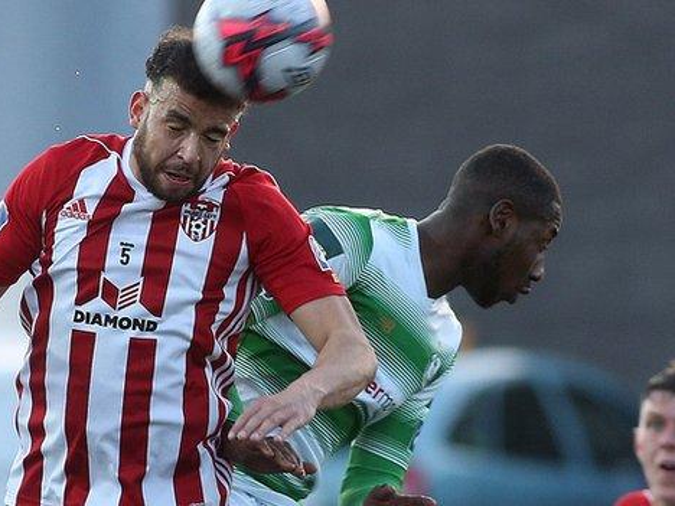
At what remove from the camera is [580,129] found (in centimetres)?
3871

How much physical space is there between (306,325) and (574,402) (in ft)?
61.5

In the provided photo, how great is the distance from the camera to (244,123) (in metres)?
38.4

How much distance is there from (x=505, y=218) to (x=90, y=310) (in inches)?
106

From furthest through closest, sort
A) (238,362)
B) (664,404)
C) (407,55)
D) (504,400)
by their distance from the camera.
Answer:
(407,55) → (504,400) → (664,404) → (238,362)

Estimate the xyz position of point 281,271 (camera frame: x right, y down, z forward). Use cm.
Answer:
(-14, 5, 1081)

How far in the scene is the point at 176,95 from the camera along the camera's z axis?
10.7 m

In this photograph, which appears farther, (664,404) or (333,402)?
(664,404)

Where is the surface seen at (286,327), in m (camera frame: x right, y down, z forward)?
(-0.15, 0.22, 12.44)

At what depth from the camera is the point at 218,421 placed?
1093 cm

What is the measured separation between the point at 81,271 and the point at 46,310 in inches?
5.7

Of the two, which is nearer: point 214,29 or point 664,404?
point 214,29

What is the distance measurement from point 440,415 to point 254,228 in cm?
1496

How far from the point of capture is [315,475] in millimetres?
11500

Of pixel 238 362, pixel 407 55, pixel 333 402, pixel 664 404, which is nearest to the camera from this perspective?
pixel 333 402

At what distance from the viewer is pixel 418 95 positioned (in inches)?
1537

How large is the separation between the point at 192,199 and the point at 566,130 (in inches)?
1101

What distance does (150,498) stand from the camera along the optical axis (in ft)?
35.3

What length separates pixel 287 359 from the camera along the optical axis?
12.5 m

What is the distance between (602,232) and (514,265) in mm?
25693

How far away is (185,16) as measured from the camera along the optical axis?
1473 inches

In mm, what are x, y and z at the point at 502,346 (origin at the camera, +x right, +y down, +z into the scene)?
(1501, 852, 38236)

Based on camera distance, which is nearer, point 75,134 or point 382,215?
point 382,215
